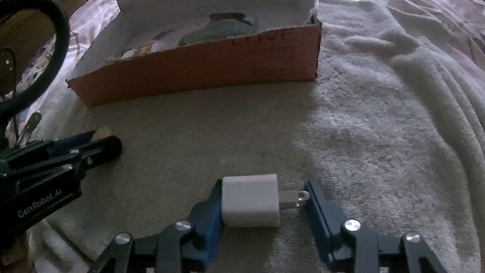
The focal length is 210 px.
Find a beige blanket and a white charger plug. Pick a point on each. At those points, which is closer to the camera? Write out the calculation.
Beige blanket: at (377, 120), depth ~ 14.2 cm
White charger plug: at (251, 200), depth ~ 9.8 cm
Depths: 9.8 < 14.2
Answer: white charger plug
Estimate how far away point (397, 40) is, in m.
0.18
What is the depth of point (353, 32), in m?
0.21
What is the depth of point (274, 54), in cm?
14.9
